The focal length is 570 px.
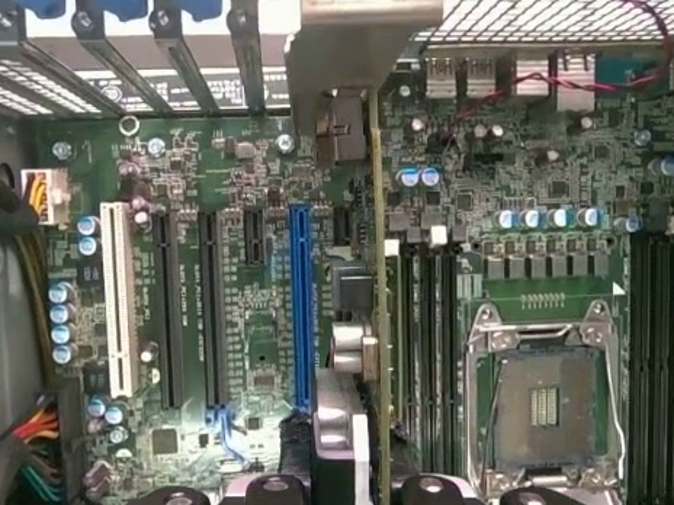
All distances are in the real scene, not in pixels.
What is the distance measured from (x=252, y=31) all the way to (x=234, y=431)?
0.183 meters

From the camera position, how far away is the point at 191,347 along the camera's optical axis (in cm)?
26.0

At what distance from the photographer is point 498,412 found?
277mm

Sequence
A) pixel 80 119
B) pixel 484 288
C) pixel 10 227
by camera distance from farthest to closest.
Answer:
pixel 484 288 → pixel 80 119 → pixel 10 227

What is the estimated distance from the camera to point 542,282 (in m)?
0.277

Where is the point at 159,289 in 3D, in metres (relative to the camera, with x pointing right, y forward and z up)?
(-0.081, 0.257, -0.017)

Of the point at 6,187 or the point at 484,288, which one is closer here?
the point at 6,187

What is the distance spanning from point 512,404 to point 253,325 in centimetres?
13.0

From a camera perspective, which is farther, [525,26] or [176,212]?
[176,212]

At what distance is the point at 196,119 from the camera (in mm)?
258

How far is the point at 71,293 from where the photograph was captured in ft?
0.827

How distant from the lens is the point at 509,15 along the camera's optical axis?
0.660 ft

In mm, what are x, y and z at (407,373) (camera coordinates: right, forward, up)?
(33, 270, -57)

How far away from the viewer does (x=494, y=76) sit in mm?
254

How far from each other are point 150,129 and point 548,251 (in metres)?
0.194

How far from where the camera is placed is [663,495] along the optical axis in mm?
286

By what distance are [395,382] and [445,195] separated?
0.091 metres
